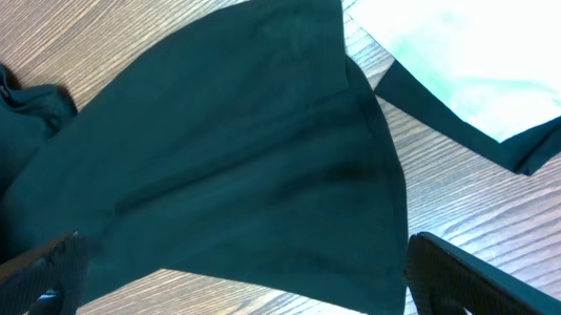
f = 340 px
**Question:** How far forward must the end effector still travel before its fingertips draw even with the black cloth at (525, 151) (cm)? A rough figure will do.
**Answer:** Only counting the approach direction, the black cloth at (525, 151) is forward of the fingertip plane by 19 cm.

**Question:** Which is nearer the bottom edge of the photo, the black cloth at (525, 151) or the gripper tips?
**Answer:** The gripper tips are closer to the bottom edge than the black cloth at (525, 151).

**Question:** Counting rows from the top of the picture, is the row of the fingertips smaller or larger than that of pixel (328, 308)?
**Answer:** The row number is smaller for the fingertips.

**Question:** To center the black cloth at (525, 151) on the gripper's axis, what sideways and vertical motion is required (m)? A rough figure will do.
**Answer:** The sideways and vertical offset from the gripper's axis to the black cloth at (525, 151) is 0.24 m to the right and 0.07 m down.

